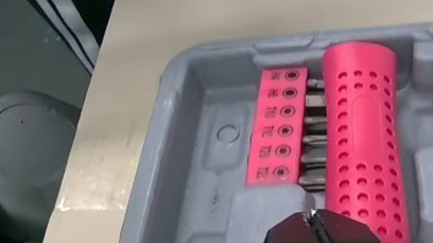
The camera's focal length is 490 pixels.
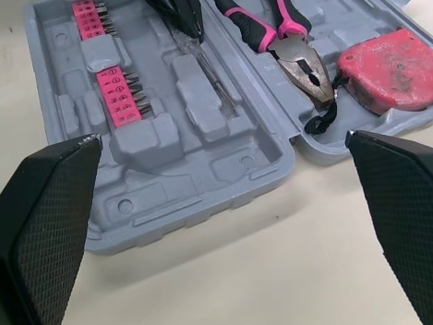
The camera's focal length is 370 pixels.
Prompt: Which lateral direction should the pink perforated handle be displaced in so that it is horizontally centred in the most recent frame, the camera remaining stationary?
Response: Right.

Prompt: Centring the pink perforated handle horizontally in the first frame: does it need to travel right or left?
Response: Left.

